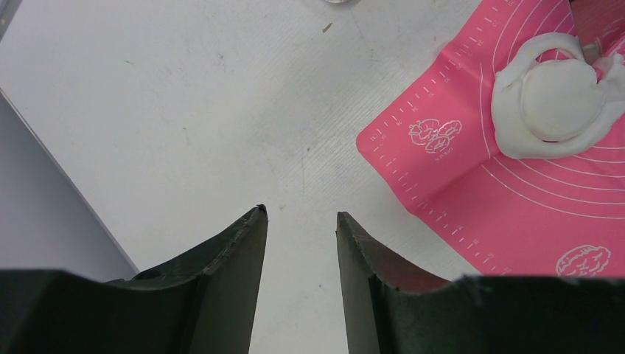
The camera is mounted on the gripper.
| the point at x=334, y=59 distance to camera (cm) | 31.8 |
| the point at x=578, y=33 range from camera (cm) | 25.3 |
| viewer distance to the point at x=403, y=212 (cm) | 31.7 |
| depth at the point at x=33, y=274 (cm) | 3.4 |
